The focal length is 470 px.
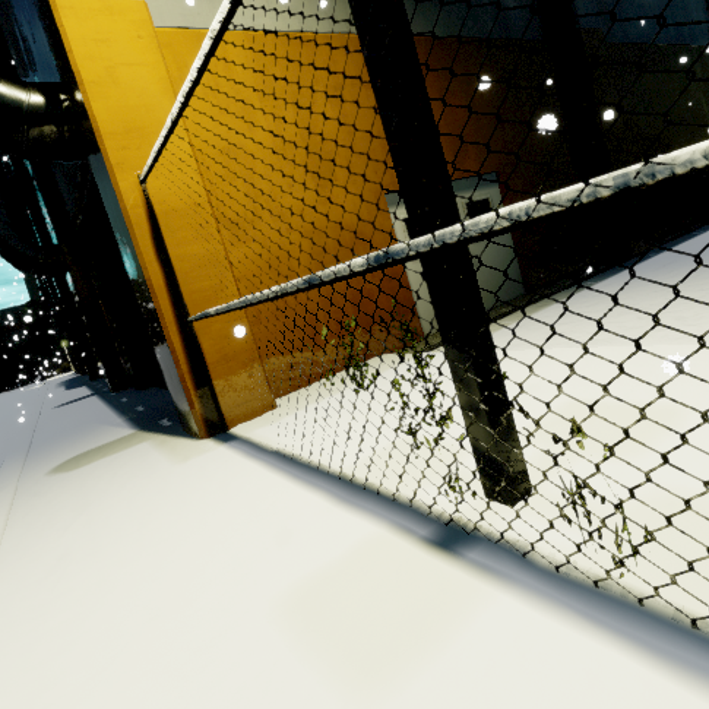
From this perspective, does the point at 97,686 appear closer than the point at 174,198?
Yes

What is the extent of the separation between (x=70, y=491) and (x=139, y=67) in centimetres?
466

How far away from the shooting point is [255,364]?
18.8 feet

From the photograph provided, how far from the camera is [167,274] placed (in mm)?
5174

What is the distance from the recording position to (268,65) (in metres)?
6.37

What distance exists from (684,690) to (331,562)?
1480 millimetres

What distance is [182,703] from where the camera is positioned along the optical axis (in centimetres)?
180

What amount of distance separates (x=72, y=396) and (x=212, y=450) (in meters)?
14.5

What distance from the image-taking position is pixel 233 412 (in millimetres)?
5581

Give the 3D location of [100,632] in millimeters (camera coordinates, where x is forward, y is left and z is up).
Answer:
(2368, 1257, -1359)

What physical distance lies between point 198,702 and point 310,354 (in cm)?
509

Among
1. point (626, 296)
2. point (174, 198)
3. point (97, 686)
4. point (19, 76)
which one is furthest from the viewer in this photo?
point (19, 76)

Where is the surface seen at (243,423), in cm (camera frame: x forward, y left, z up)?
(564, 134, -80)

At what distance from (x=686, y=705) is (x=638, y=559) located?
1.92 feet

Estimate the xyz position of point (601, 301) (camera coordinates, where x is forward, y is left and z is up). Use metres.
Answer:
(7.16, -3.76, 0.83)

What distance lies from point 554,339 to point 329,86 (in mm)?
4954

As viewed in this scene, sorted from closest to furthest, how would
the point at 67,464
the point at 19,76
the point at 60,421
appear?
the point at 67,464
the point at 60,421
the point at 19,76

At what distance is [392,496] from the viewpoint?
2848mm

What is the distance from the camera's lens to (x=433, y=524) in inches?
97.4

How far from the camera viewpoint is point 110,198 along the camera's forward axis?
5.24 meters

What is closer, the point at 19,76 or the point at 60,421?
the point at 60,421

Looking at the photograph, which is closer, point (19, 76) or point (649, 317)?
point (649, 317)

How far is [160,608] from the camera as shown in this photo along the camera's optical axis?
2.45 meters
